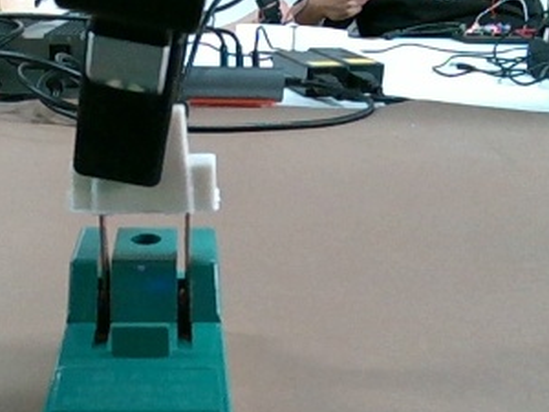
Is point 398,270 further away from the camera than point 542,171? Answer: No
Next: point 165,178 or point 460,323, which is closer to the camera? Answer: point 165,178
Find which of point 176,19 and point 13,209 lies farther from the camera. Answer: point 13,209
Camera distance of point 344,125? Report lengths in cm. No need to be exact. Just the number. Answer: 58
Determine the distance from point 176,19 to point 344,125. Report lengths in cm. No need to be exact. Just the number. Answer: 44
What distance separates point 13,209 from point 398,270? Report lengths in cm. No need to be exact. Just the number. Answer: 20
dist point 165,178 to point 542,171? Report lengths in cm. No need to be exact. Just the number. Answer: 35
